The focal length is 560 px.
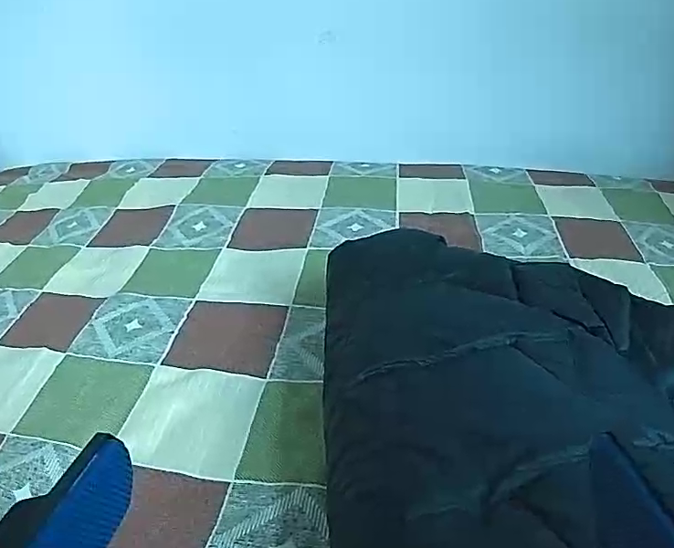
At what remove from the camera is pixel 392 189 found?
30.71 inches

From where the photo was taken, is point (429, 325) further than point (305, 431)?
No

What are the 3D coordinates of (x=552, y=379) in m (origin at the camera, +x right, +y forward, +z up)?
(0.114, 0.281, -0.056)

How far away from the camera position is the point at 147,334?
50.8cm

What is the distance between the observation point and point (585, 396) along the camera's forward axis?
272 millimetres

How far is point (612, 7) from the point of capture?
2.333 feet

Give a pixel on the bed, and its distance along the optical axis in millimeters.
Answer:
(140, 387), 443 millimeters

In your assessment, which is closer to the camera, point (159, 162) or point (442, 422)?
point (442, 422)

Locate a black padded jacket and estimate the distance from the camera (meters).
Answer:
[504,453], 0.242 meters

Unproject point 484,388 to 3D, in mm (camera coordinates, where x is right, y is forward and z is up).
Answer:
(76, 280, -59)

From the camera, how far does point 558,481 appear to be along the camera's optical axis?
22.2cm

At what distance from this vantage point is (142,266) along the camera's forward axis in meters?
0.623

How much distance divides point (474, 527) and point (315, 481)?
164 millimetres

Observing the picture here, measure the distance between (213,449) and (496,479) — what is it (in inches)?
8.72

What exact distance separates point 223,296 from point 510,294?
30.4 cm

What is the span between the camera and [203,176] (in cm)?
85.0

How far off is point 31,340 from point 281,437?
291 mm

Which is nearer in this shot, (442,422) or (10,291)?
(442,422)

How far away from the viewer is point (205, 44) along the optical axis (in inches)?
33.71
